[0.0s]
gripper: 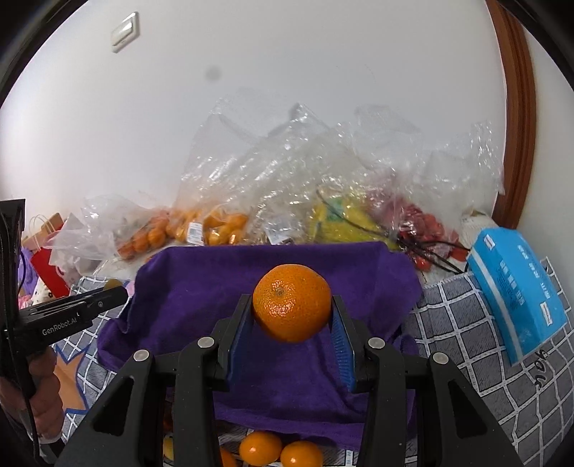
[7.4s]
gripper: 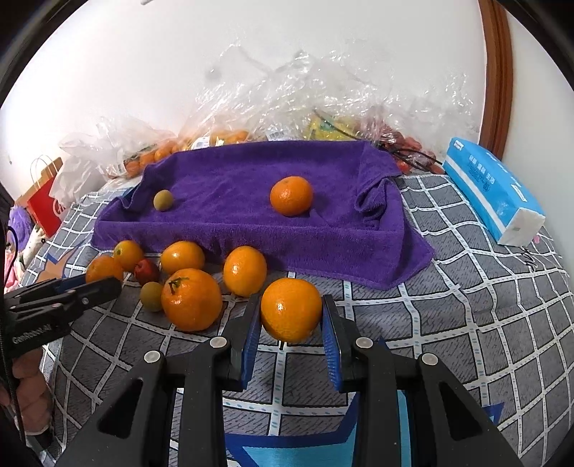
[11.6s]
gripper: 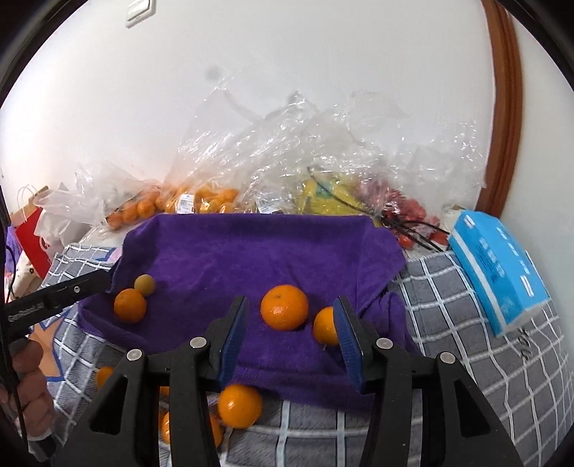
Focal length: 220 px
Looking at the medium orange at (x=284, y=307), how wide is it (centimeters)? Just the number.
4

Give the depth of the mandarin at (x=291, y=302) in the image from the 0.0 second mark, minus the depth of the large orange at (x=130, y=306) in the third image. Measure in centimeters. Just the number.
-8

